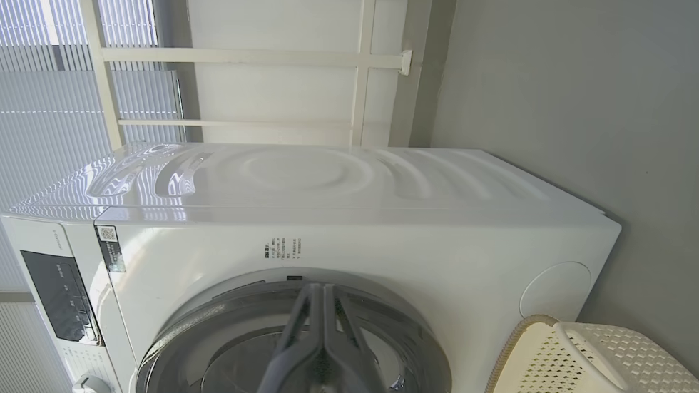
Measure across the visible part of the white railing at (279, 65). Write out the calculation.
True size ≈ 93.0 cm
Endpoints: (93, 65), (409, 65)
Size in pixels = 409 − 93 = 316 px
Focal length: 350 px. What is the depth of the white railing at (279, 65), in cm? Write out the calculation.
Distance = focal length × true size / size in pixels = 350 × 93.0 / 316 = 103.0 cm
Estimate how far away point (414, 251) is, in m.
0.44
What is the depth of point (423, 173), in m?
0.60
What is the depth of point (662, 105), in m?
0.40
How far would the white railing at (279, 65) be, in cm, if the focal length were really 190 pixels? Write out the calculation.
Distance = focal length × true size / size in pixels = 190 × 93.0 / 316 = 55.9 cm
